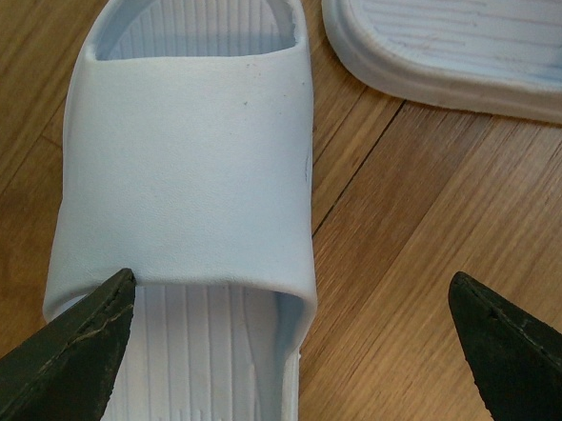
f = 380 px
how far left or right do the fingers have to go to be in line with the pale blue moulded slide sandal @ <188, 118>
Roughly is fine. Left: 3 cm
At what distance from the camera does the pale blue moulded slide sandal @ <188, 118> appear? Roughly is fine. 12 cm
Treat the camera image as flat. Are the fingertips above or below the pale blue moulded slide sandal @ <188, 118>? Below
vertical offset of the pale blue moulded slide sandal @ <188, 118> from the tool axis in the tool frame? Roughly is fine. Up: 3 cm
